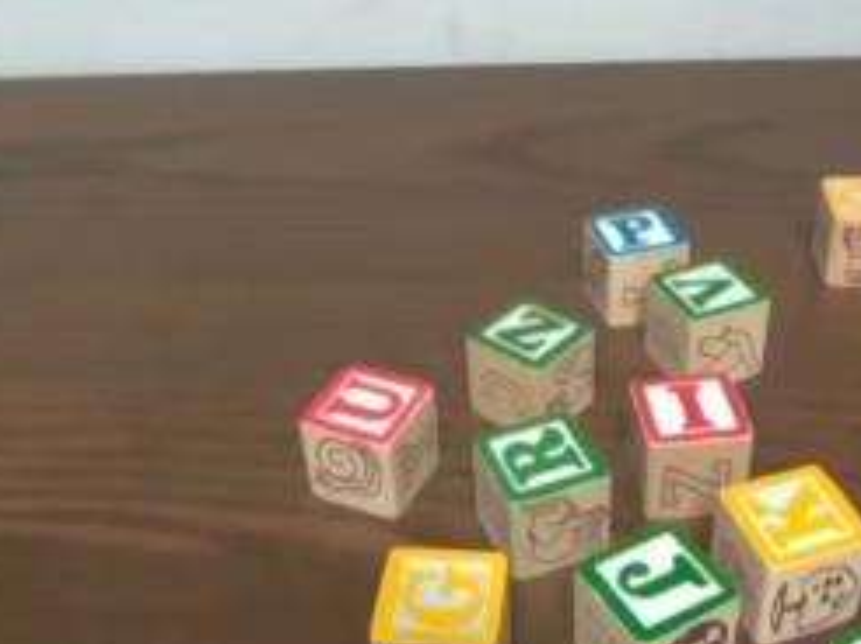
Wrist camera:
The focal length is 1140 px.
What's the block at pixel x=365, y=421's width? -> Approx. 3.9 cm
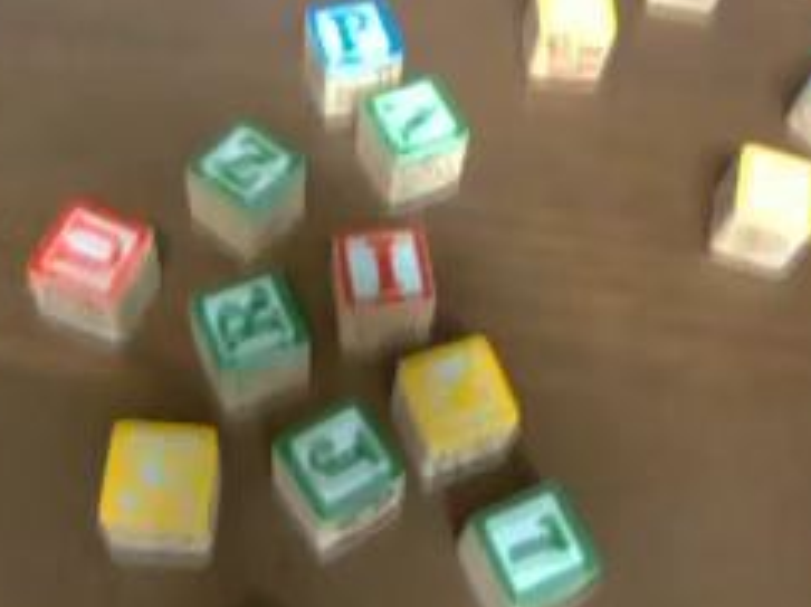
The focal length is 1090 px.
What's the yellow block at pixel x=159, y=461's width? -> Approx. 3.1 cm
